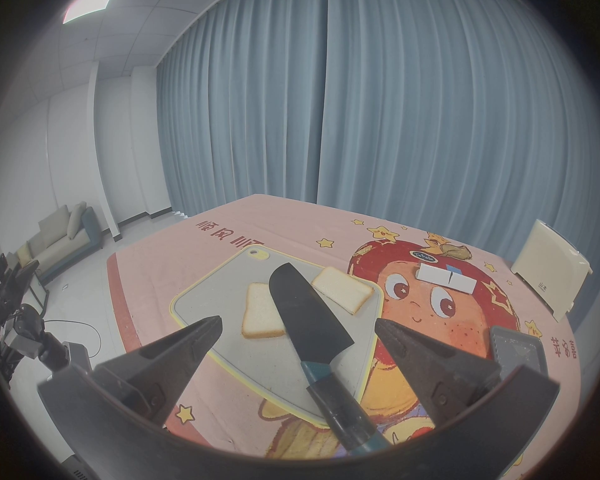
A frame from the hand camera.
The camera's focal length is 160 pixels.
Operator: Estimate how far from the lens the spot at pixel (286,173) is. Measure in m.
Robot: 1.085 m.
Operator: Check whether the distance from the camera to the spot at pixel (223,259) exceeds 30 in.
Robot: No.
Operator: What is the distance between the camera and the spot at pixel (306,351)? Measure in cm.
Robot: 13.9 cm.
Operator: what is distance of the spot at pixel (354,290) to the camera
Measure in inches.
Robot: 8.4 in.
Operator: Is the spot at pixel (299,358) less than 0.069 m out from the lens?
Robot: No.
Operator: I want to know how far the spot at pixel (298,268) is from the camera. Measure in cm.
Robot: 26.8 cm.
